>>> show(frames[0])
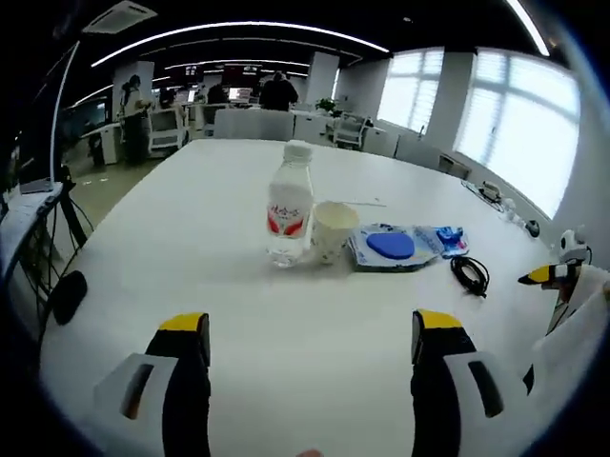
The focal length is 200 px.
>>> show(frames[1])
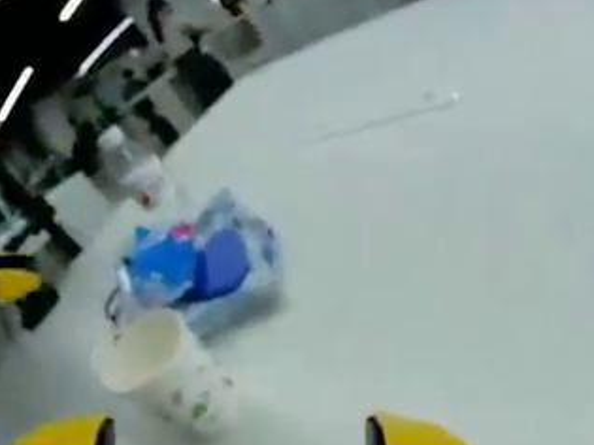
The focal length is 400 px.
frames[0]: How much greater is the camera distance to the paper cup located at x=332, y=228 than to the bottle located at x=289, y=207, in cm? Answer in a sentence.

Relative to the camera, the paper cup located at x=332, y=228 is deeper than the bottle located at x=289, y=207 by 4.0 centimetres.

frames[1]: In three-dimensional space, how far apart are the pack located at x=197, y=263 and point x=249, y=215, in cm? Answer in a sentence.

The vector from the pack located at x=197, y=263 to point x=249, y=215 has a length of 7.9 centimetres.

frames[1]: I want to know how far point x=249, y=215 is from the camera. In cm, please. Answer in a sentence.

Measured from the camera, point x=249, y=215 is 44.5 centimetres away.

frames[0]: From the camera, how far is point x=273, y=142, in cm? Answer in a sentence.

Seen from the camera, point x=273, y=142 lies at a depth of 89.8 centimetres.

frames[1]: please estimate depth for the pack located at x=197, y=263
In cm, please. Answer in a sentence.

Measured from the camera, the pack located at x=197, y=263 is 42.8 centimetres away.

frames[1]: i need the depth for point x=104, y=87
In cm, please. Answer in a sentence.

Point x=104, y=87 is at a depth of 440.5 centimetres.

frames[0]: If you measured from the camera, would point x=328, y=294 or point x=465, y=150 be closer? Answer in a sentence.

Between point x=465, y=150 and point x=328, y=294, the nearer to the camera turns out to be point x=328, y=294.

